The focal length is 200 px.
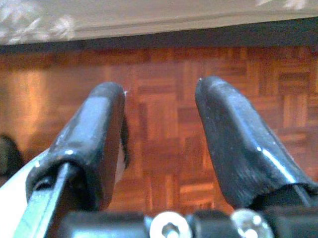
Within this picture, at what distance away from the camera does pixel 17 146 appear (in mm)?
644

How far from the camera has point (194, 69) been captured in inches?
26.53

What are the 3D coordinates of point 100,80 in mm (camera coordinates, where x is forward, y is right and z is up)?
(643, -192, 122)

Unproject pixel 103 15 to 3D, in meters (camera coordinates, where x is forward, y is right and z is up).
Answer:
(0.325, -0.094, 0.170)

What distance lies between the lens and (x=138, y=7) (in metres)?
0.312

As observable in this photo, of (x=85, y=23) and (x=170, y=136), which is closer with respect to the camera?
(x=85, y=23)

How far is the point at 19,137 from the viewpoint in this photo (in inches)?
25.40

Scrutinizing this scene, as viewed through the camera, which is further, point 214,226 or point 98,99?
point 98,99

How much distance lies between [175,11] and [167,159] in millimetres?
504

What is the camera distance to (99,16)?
32.8 cm

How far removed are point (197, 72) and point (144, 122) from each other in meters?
0.251

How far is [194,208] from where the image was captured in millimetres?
752

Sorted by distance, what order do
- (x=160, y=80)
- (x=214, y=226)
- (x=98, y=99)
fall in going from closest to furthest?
(x=214, y=226) → (x=98, y=99) → (x=160, y=80)

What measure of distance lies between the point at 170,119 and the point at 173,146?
9.8 cm

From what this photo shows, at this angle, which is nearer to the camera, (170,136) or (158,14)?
(158,14)

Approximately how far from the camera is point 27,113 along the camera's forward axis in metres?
0.637

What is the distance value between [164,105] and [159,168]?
8.99 inches

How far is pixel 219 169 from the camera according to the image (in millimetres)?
74

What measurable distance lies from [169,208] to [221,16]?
0.656 m

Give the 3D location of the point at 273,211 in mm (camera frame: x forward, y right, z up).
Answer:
(55, 32, -26)

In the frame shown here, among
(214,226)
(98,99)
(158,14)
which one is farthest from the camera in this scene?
(158,14)

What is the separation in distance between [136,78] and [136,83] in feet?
0.054

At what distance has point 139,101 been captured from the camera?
66.8 cm
